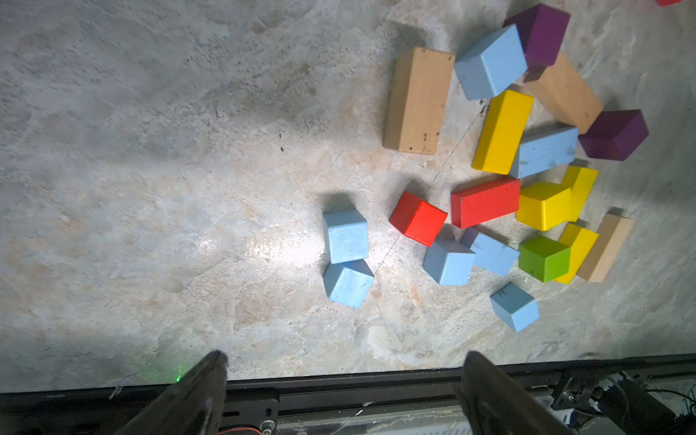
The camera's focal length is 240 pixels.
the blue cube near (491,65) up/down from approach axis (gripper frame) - up: 0.102 meters
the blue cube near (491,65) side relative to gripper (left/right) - right
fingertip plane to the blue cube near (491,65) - 0.131 meters
